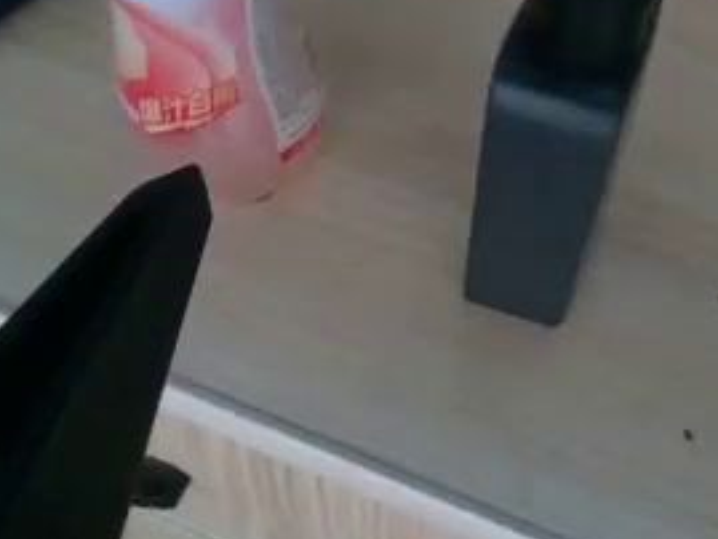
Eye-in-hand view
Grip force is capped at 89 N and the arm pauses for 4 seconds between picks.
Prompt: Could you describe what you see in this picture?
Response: A clear pinkish bottle with a red and white label and a dark, box-shaped object stand on a light wood-grain surface, both cut off by the top of the photo. A black pointed gripper finger reaches in from the lower left, and a pale edge strip runs along the near side of the surface. The picture is a little blurry.

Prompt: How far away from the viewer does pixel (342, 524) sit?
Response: Along the camera's viewing axis, pixel (342, 524) is 0.334 m out.

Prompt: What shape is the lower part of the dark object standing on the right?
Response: Rectangular, like a tall box

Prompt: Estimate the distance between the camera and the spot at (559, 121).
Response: From the lens, the spot at (559, 121) is about 0.228 m away.

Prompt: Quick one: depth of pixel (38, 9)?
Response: The distance from the camera to pixel (38, 9) is 0.412 m.

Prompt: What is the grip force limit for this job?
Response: 89 N

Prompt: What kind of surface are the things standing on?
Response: A light wood-grain surface

